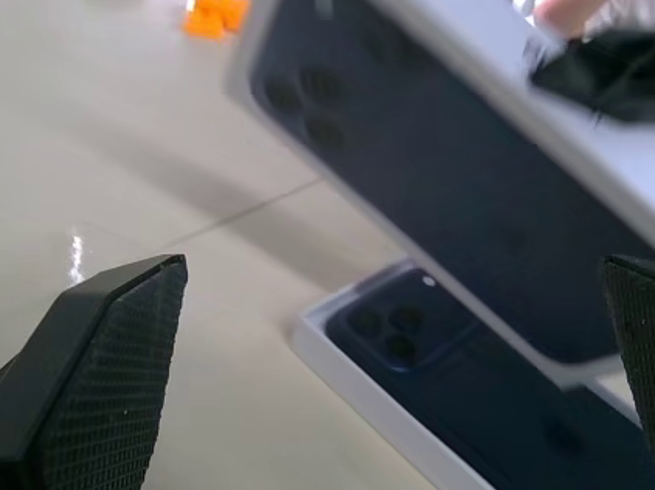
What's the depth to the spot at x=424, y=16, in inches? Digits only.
5.7

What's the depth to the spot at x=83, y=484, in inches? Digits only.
2.6

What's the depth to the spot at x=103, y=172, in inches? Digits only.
12.8

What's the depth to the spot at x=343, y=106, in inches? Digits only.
6.9

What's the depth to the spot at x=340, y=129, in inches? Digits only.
7.2

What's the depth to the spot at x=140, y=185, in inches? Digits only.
12.8

